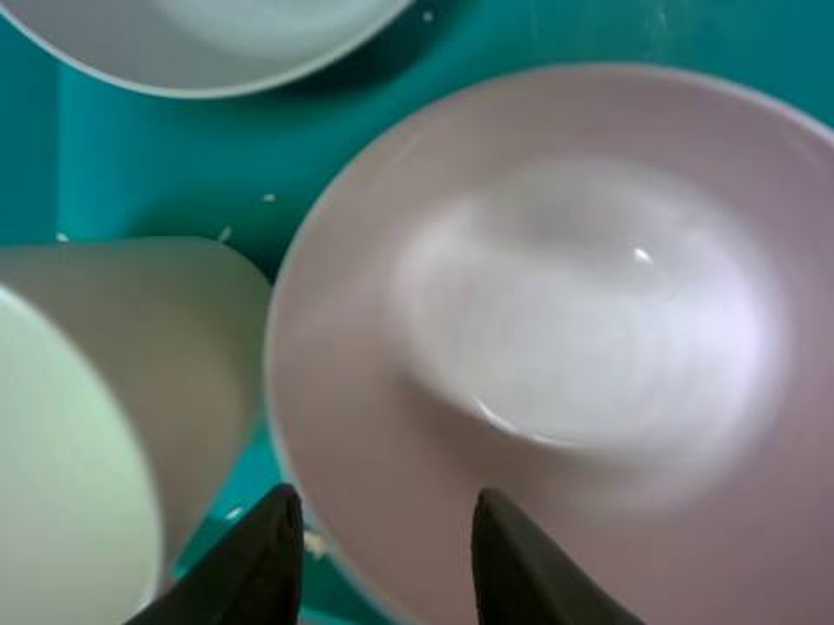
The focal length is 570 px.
Prompt: What is the lateral distance, with direction, from the gripper tips to the teal tray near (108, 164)?
Response: Left by 8.0 cm

Prompt: If the hand keeps moving straight where it points, how far until the fingertips are level with the teal tray?
Response: About 9.2 cm

